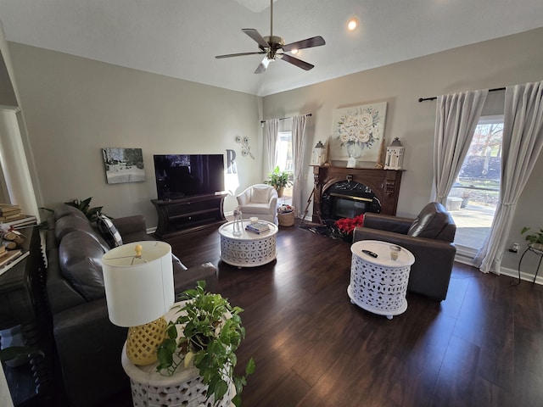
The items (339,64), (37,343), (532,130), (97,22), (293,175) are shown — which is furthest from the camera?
(293,175)

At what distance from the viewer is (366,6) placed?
9.54ft

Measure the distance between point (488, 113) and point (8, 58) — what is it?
598 centimetres

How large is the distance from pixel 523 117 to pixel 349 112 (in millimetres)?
2238

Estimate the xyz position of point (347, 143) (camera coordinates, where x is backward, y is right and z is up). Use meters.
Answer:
(-4.25, 1.44, 1.14)

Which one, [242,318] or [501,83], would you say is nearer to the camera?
[242,318]

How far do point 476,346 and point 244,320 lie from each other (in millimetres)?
1963

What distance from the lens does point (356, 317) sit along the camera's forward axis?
2.16m

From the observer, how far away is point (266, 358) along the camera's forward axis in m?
1.72

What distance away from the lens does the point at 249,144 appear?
5.66 m

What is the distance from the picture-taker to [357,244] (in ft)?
7.97

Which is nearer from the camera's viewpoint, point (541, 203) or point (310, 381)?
point (310, 381)

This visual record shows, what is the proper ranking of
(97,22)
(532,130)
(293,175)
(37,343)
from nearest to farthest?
1. (37,343)
2. (532,130)
3. (97,22)
4. (293,175)

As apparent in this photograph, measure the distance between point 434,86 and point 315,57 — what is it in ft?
6.43

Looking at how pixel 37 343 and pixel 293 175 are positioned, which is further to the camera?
pixel 293 175

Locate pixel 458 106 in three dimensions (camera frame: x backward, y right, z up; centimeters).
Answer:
(-298, 249, 129)

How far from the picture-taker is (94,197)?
370 cm

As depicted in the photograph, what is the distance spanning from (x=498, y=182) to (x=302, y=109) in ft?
11.5

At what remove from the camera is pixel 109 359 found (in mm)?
1335

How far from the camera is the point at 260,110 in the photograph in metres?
5.72

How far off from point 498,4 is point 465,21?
288mm

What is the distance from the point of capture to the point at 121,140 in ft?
12.5

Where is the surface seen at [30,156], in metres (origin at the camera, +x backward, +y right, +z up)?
(-3.11, -3.35, 0.65)
